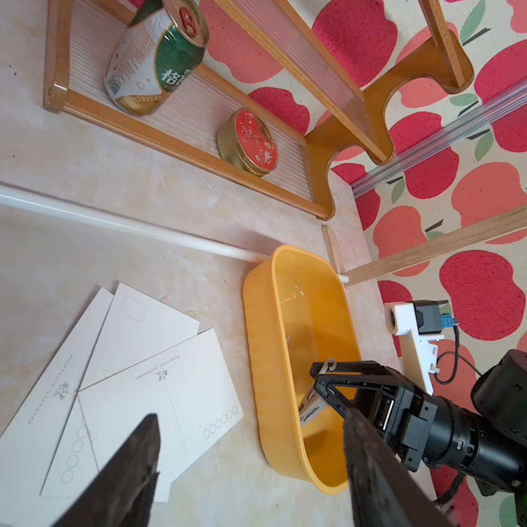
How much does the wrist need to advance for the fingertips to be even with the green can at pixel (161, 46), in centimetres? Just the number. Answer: 25.2
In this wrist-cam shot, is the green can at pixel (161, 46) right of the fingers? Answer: no
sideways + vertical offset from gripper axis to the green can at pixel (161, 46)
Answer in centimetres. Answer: left: 7.7 / up: 12.7
